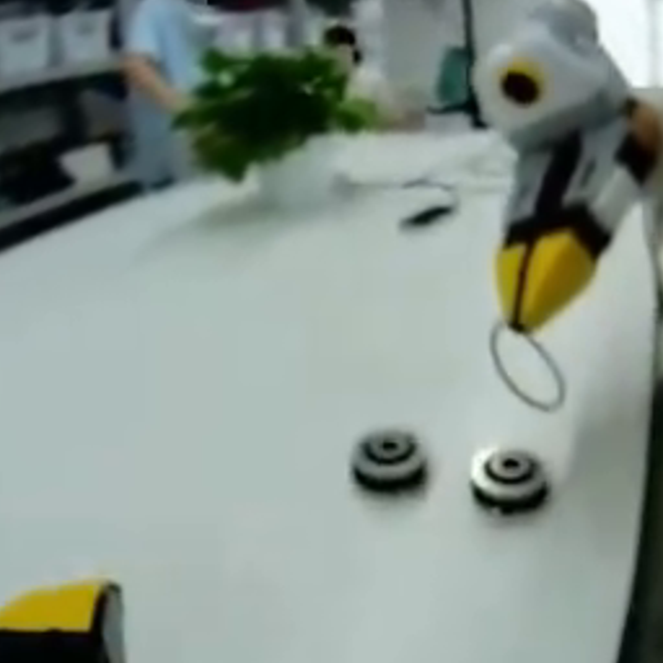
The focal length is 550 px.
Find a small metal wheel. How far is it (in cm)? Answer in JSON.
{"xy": [506, 477], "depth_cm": 27.2}
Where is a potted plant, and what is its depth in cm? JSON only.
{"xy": [260, 110], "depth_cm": 82.7}
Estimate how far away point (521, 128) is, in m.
0.297
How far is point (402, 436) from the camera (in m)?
0.308
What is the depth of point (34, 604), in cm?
7.8
